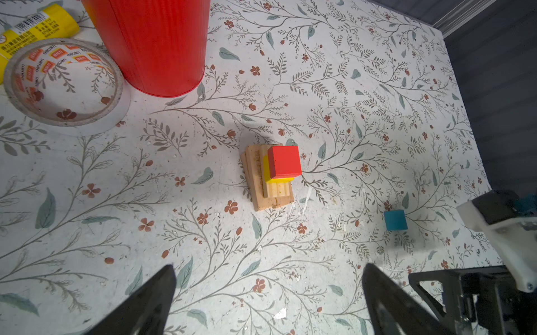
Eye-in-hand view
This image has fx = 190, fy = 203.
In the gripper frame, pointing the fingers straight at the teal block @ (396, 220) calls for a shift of 220 millimetres right and 132 millimetres down.
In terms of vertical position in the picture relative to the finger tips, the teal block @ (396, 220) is further up.
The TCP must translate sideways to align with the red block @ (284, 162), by 18 millimetres right.
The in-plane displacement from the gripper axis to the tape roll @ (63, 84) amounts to 222 millimetres left and 72 millimetres up.
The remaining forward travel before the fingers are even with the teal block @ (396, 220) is 186 millimetres.
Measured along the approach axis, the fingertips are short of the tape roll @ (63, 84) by 164 millimetres.
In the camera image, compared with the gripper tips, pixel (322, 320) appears lower.
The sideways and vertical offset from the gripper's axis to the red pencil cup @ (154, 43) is 101 millimetres left and 105 millimetres up.
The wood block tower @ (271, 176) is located 110 millimetres from the end effector's fingertips.
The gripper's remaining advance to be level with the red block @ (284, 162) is 114 millimetres.
